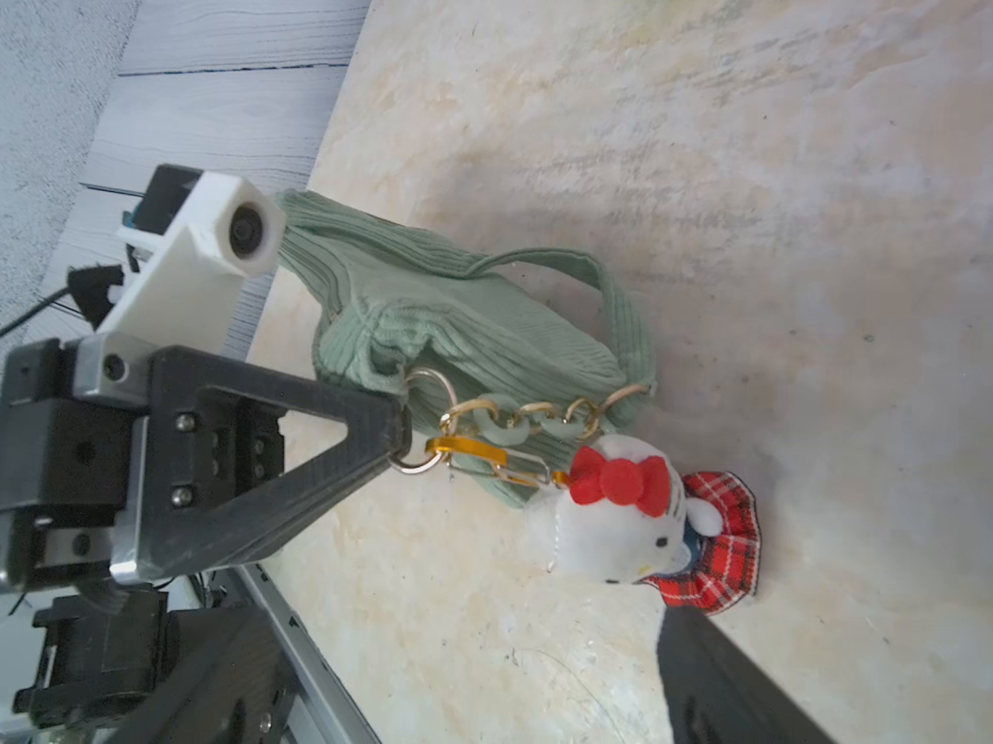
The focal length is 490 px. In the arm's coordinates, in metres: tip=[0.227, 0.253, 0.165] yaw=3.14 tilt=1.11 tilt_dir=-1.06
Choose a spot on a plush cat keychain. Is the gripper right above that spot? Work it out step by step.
Plush cat keychain: pixel (610, 529)
Where the gripper would land: (713, 595)
Gap right in the picture ≈ -0.007 m
Gap up in the picture ≈ 0.018 m
Picture right, in the arm's axes = (cos(yaw), sin(yaw)) = (cos(3.14), sin(3.14)) = (-1.000, 0.002)
Picture up, in the arm's axes = (-sin(yaw), cos(yaw)) = (-0.002, -1.000)
Move = gap right · picture right + gap up · picture up = -0.007 · (-1.000, 0.002) + 0.018 · (-0.002, -1.000) = (0.007, -0.018) m
Goal = tip + move = (0.227, 0.253) + (0.007, -0.018) = (0.234, 0.235) m
Distance to move = √(0.007² + (-0.018)²) = 0.019 m
Lined up (within 0.02 m)? 0.019 < 0.02, so yes
